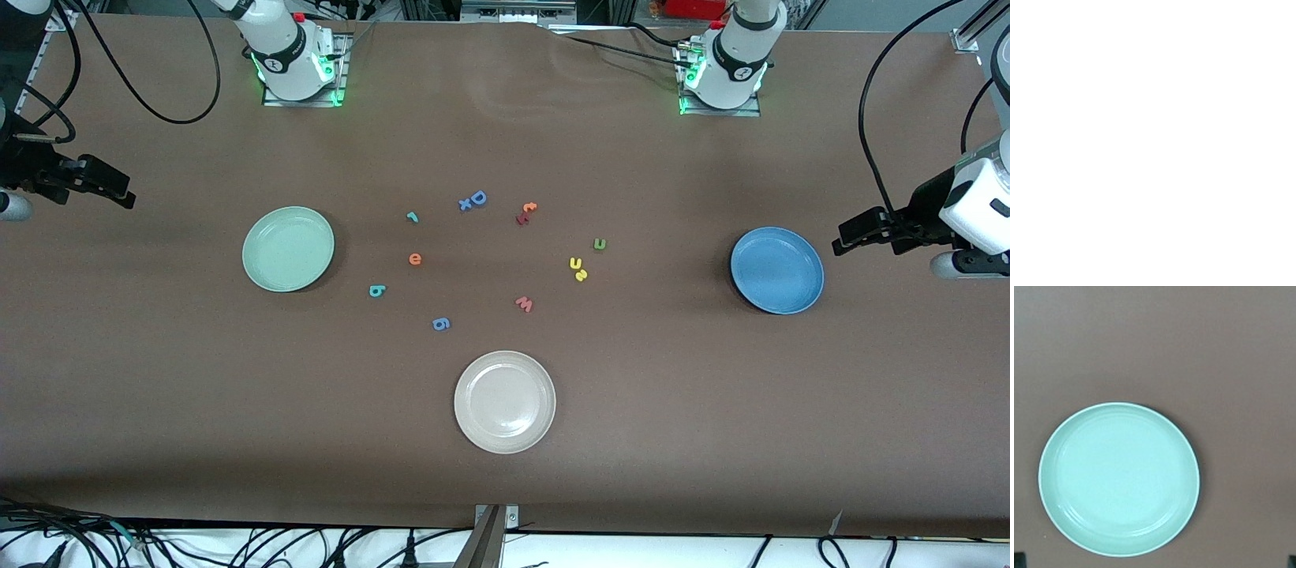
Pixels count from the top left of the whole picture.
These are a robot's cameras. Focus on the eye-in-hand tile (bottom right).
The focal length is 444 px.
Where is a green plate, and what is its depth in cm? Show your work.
Pixel: (1119, 480)
Endpoints: (1038, 480), (1199, 480)
Size in the image = 1199 - 1038 = 161 px
Actual size ~ 20.0 cm
Depth = focal length * actual size / size in the image = 444 * 20.0 / 161 = 55.2 cm
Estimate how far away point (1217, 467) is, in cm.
56.7
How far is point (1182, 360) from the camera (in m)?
0.548
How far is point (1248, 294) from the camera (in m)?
0.535
